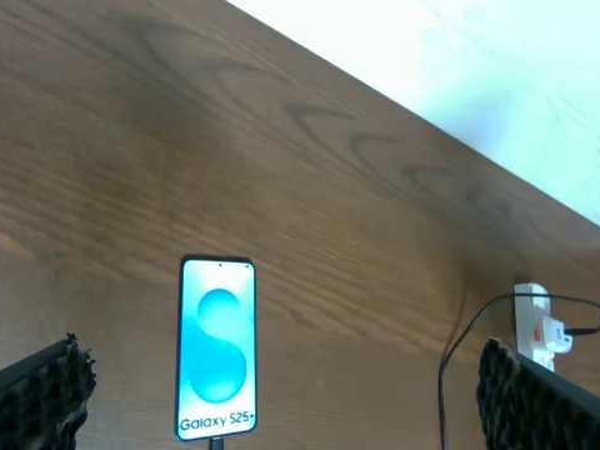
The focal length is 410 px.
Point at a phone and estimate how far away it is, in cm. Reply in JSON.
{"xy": [218, 369], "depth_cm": 36.9}
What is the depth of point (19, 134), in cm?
33.7
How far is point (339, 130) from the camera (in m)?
0.532
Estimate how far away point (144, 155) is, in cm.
38.9
